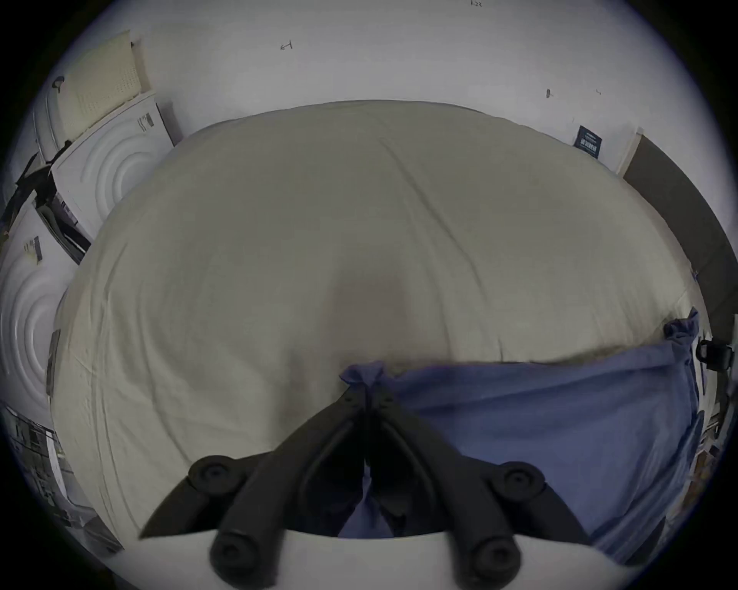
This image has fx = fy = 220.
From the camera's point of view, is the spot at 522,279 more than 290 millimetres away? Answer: Nope.
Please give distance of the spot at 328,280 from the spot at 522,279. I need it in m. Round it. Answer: About 0.15 metres, straight-line.
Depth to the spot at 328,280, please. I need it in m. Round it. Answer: Around 0.15 metres.
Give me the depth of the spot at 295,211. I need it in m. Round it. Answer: Somewhere near 0.19 metres.
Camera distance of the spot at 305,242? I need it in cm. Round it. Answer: Around 17 centimetres.
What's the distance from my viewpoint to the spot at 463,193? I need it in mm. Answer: Roughly 205 millimetres from the viewpoint.
